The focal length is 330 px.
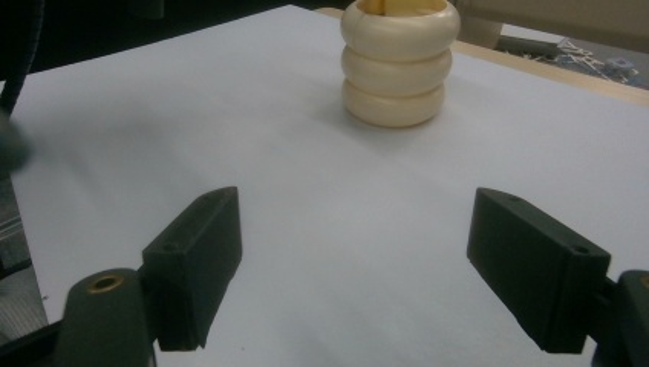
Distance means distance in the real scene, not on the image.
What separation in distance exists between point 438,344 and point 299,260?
0.094 metres

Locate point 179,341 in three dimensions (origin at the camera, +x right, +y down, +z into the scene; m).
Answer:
(-0.030, 0.033, 0.069)

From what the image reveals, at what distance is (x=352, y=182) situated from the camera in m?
0.270

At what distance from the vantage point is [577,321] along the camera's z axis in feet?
0.230

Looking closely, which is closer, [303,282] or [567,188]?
[303,282]

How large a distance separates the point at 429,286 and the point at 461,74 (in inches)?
11.96

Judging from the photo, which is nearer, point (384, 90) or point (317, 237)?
point (317, 237)

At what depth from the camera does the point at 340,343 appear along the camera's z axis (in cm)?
17.8

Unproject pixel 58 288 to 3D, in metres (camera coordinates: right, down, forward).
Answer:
(-0.168, 0.067, 0.209)

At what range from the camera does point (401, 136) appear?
1.029 ft

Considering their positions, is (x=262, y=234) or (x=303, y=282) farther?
(x=262, y=234)

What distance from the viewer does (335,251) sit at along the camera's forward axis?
0.728ft

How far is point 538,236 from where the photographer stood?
0.243 ft

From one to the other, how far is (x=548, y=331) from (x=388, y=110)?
255 mm

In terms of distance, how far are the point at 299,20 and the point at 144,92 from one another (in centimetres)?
30.0

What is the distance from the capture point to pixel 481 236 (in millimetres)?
95

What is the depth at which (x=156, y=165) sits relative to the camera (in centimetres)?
29.6
